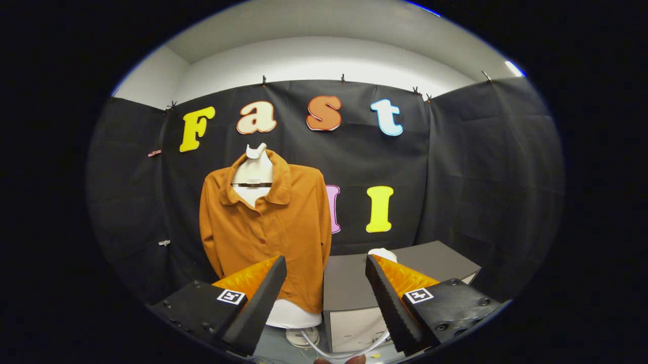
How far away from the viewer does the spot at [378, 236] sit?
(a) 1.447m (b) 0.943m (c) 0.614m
b
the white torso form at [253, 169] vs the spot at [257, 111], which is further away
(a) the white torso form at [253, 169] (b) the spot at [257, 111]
b
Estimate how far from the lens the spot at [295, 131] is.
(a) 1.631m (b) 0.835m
b
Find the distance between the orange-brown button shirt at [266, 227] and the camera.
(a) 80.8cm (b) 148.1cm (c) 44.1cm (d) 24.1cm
c
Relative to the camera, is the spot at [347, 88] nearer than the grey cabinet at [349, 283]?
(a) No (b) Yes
a
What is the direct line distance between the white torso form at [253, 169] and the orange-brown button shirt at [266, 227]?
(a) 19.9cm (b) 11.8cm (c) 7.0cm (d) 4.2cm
a
